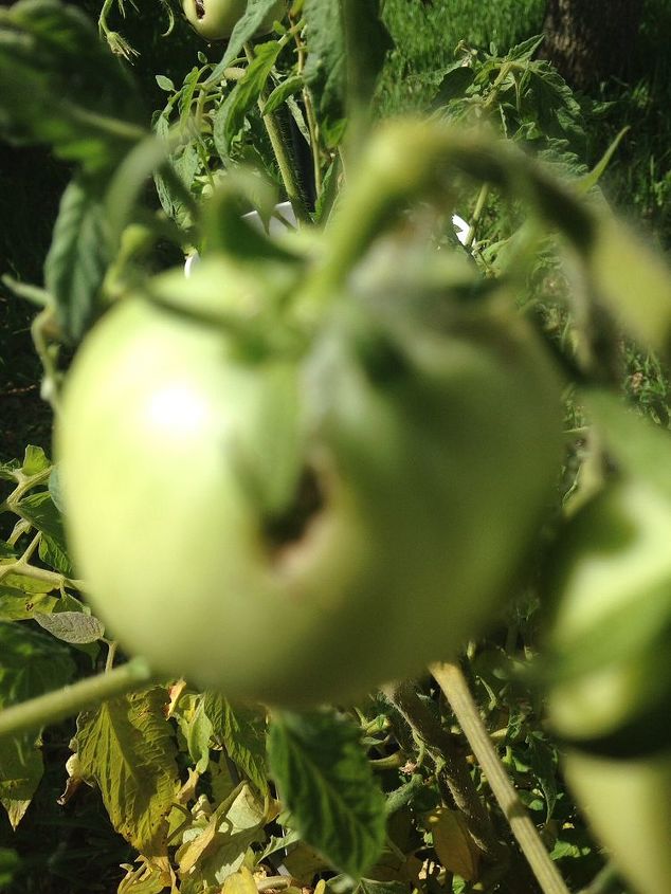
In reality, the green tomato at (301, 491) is seven centimetres wide.
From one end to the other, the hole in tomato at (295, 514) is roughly one centimetre.
